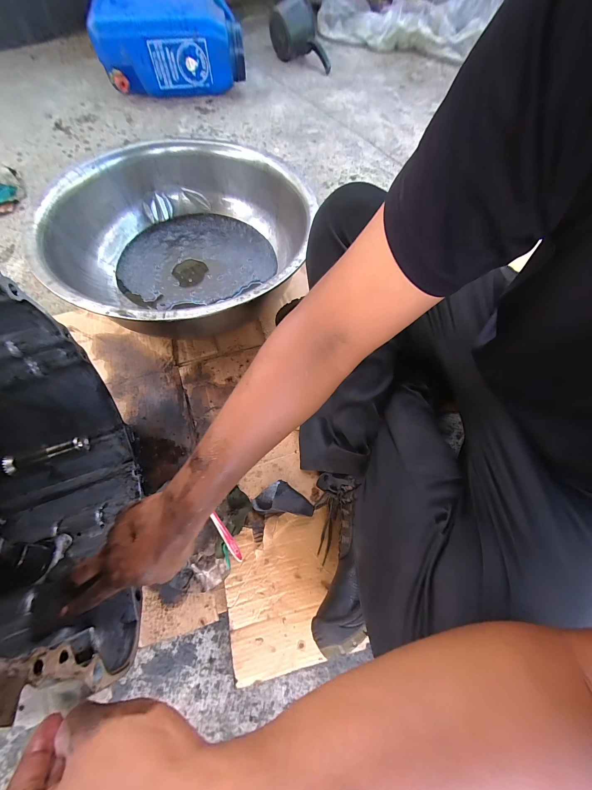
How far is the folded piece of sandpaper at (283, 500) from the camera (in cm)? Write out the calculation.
Opposite edges: (252, 505), (314, 506)
True size ≈ 10.1 cm
Apparent size = √((314 − 252)² + (506 − 505)²) = 62 px
Focal length ≈ 290 px
Distance = focal length × true size ÷ apparent size = 290 × 10.1 ÷ 62 = 47.2 cm
